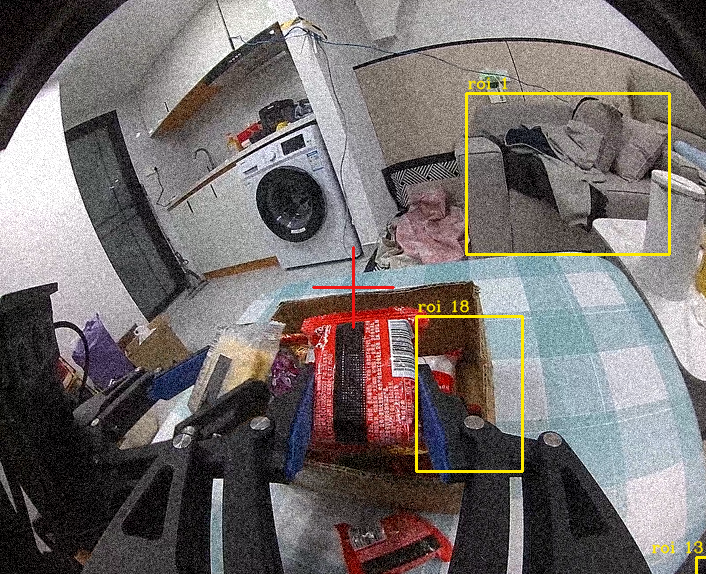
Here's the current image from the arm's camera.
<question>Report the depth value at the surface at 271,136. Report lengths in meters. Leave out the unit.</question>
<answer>1.573</answer>
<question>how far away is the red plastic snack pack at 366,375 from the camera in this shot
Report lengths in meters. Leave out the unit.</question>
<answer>0.108</answer>
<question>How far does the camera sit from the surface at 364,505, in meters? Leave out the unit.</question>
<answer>0.191</answer>
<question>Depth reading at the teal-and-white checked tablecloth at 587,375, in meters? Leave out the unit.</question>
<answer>0.209</answer>
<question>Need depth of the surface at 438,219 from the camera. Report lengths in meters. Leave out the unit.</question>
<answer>1.955</answer>
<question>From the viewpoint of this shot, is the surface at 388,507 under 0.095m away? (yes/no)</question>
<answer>no</answer>
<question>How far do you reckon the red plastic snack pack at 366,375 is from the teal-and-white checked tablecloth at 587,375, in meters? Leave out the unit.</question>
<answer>0.260</answer>
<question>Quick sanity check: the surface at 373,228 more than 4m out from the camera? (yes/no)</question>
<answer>no</answer>
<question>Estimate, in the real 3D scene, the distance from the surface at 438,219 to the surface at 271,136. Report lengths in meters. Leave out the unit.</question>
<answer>1.401</answer>
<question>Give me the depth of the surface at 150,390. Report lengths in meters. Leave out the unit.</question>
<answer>0.134</answer>
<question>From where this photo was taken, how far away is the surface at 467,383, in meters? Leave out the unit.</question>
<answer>0.251</answer>
